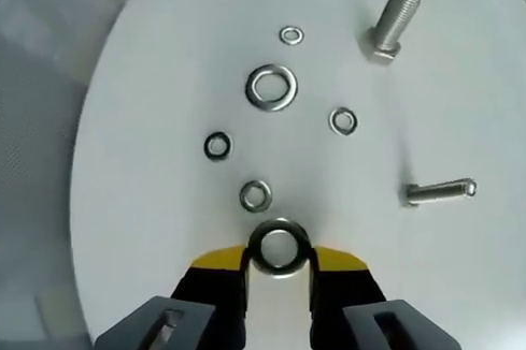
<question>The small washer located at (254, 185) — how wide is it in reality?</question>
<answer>Roughly 0.019 m.</answer>
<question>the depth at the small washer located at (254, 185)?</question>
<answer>Depth: 0.135 m.</answer>
